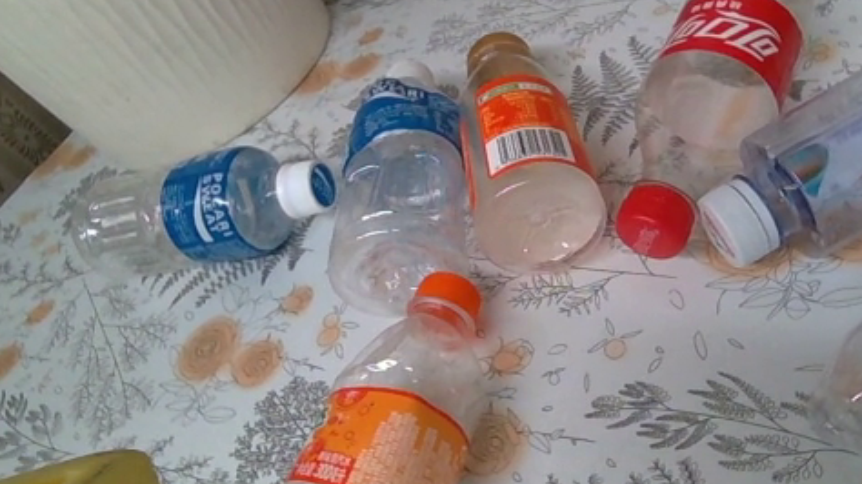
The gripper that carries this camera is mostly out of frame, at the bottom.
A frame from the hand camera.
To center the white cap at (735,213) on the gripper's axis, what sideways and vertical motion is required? You'd move 3.5 inches to the right and 1.7 inches down.
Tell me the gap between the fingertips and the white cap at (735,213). Around 7.8 inches to the white cap at (735,213).
